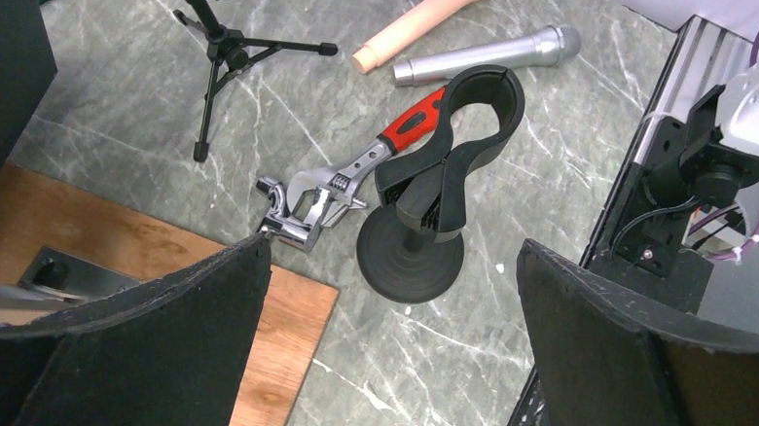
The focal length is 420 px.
Prompt: Figure out whether the red-handled wrench located at (354, 171) lies left or right of the hand.
[a] left
[b] right
Response: [a]

Prompt: How far must you still advance to be level with the silver microphone located at (486, 52)?
[a] 4.3 cm
[b] 36.7 cm
[c] 17.9 cm
[d] 8.7 cm
Response: [b]

Prompt: If we only count the gripper's forward direction, how far is the red-handled wrench located at (354, 171) from the fingertips?
[a] 46.7 cm
[b] 32.3 cm
[c] 15.4 cm
[d] 22.3 cm
Response: [d]

Prompt: Teleop check — nudging the hand 10 cm forward, would it still be short of the clip stand located at (449, 149)?
[a] No
[b] Yes
Response: [a]

Prompt: How far in the gripper's pointing direction does the beige microphone located at (427, 13) lie beyond the fingertips?
[a] 41.4 cm
[b] 149.6 cm
[c] 78.7 cm
[d] 284.2 cm
Response: [a]

Prompt: Does the clip stand located at (449, 149) lie left or right of the jaws?
[a] right
[b] left
Response: [a]

